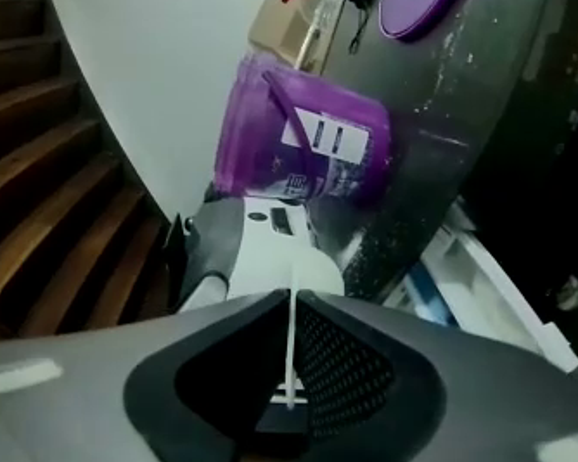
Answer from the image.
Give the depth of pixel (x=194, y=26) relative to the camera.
1108 millimeters.
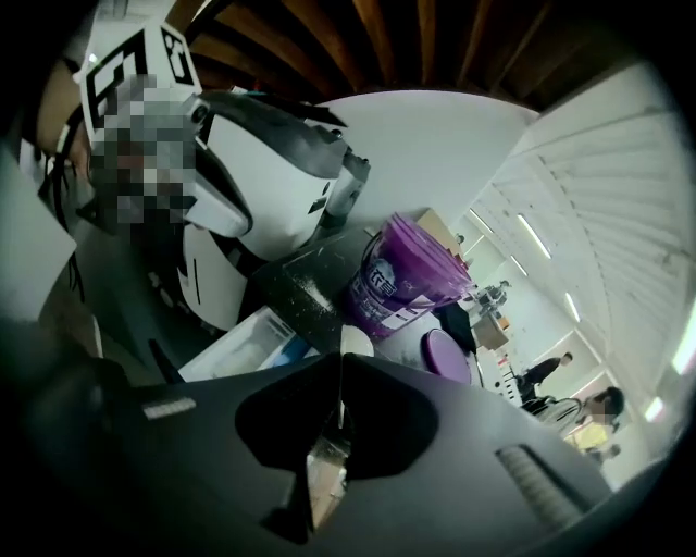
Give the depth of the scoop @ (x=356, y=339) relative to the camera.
129 millimeters.
